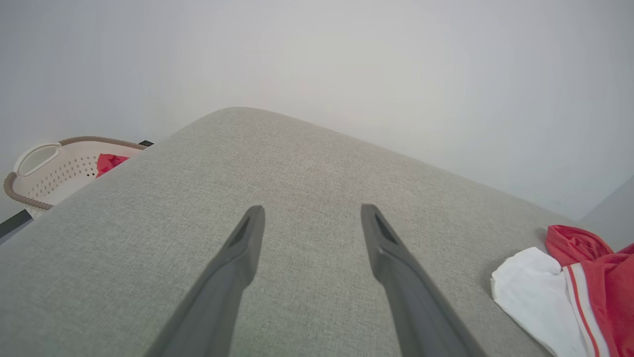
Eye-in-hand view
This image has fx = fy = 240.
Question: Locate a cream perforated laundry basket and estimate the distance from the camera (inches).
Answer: (x=60, y=176), 22.1 inches

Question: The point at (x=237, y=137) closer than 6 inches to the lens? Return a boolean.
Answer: false

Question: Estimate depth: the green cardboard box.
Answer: no green cardboard box in this image

